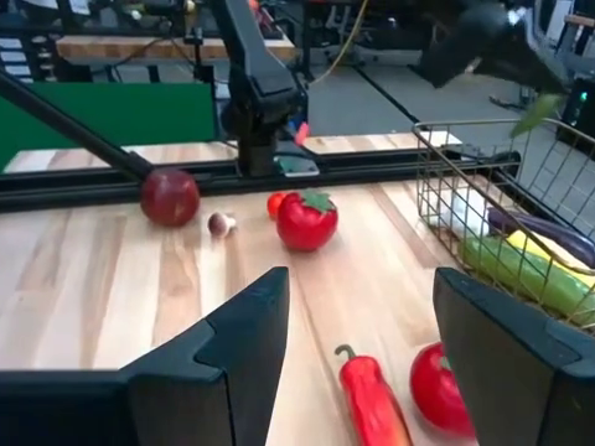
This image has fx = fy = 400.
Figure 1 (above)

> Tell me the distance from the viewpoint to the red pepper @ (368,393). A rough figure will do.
About 11 inches.
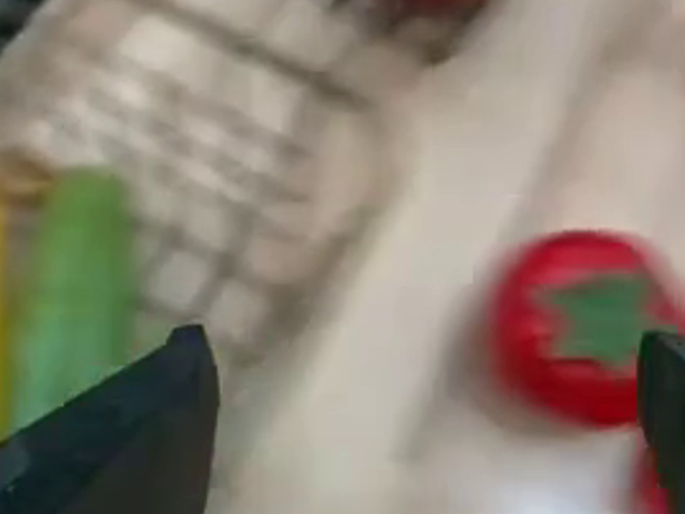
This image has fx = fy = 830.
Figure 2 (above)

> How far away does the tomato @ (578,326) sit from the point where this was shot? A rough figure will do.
Maybe 10 inches.
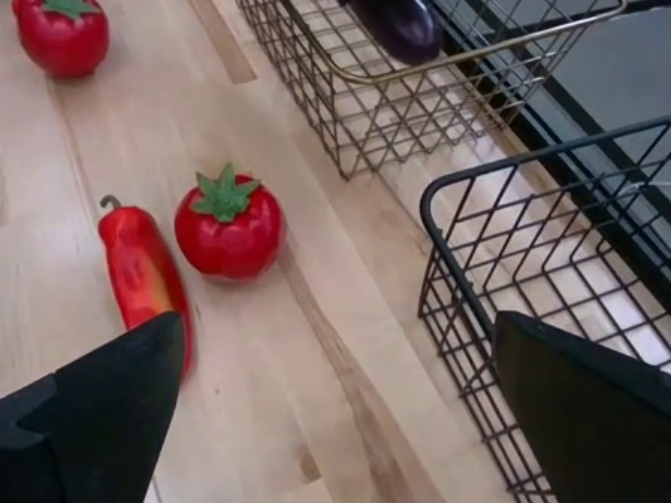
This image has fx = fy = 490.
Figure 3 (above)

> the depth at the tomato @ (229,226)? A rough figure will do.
11 inches or so.
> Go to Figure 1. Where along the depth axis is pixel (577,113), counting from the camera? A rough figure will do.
I'd estimate 106 inches.
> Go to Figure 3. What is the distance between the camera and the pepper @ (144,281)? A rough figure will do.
Its depth is about 11 inches.
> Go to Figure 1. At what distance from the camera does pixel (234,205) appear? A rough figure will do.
About 22 inches from the camera.
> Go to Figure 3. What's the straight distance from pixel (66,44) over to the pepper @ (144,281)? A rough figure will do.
I'd say 9 inches.
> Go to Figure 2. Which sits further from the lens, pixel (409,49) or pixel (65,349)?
pixel (409,49)
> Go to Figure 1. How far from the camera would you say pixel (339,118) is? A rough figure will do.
I'd estimate 114 inches.
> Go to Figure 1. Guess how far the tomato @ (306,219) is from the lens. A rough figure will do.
17 inches from the camera.
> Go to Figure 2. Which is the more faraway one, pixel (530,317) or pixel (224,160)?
pixel (224,160)
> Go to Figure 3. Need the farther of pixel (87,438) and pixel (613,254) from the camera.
Pixel (613,254) lies farther out.
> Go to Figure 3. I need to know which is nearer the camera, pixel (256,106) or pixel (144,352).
I'd say pixel (144,352).
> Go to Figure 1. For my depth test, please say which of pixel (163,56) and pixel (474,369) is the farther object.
Pixel (163,56) is further away.
